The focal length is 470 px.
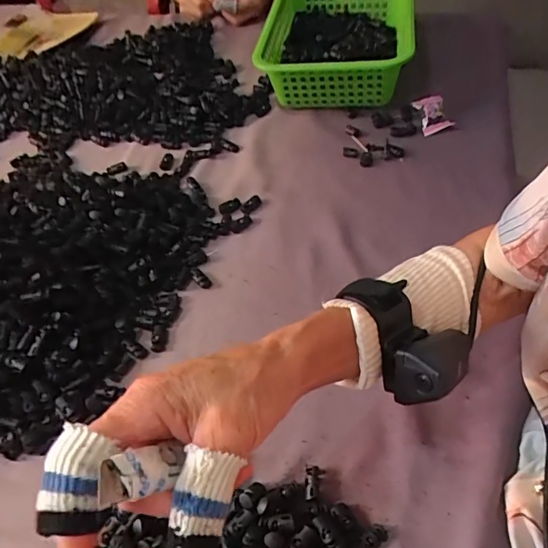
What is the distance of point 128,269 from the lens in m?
0.520

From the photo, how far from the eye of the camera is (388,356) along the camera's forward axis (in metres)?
0.286

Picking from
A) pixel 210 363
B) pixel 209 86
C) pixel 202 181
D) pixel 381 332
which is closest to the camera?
pixel 210 363

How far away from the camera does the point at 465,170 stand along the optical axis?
59.9 centimetres

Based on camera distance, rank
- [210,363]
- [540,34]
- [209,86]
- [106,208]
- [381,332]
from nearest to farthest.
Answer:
[210,363] → [381,332] → [106,208] → [209,86] → [540,34]

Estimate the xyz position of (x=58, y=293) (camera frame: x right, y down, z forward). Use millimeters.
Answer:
(-213, 22, 482)

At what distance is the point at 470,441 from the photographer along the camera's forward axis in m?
0.365

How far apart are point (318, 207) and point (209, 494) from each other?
0.447 meters

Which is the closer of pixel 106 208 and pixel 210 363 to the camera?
pixel 210 363

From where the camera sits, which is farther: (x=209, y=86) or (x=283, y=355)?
(x=209, y=86)

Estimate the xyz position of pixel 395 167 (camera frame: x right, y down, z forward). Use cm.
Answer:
(16.2, -14.0, 62.2)

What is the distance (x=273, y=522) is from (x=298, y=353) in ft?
0.554

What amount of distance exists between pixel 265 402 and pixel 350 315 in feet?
0.291

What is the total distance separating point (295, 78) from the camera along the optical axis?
0.674 m

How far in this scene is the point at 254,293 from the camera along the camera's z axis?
514 millimetres

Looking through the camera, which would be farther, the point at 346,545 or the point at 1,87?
the point at 1,87

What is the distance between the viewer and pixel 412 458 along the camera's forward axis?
36.9cm

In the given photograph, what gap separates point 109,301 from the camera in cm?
49.9

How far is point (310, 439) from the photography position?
0.392m

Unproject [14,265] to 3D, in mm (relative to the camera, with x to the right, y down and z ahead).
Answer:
(-253, -7, 480)

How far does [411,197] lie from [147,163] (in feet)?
1.192

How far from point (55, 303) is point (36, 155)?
0.343m
